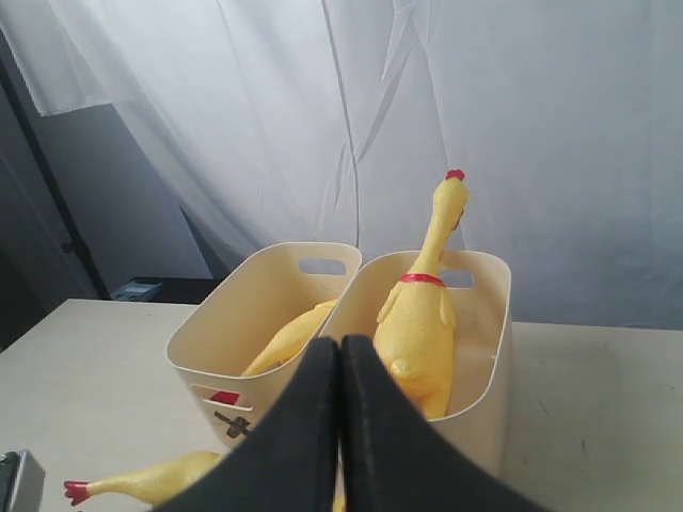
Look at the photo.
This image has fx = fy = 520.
Input: What's the camera's distance to the surface at (592, 46)? Measure in metres.
Output: 0.602
Input: Estimate how far from the lens the surface at (126, 68) is. Measure in metres.
Output: 0.942
Input: Could you estimate how far the surface at (398, 123) is from the camera? Measure in metres.
Output: 0.756
Input: Depth check: is the surface at (473, 124) in front of the surface at (235, 147) from the camera's point of view? Write 1 for yes and 0 for no.
Output: 1
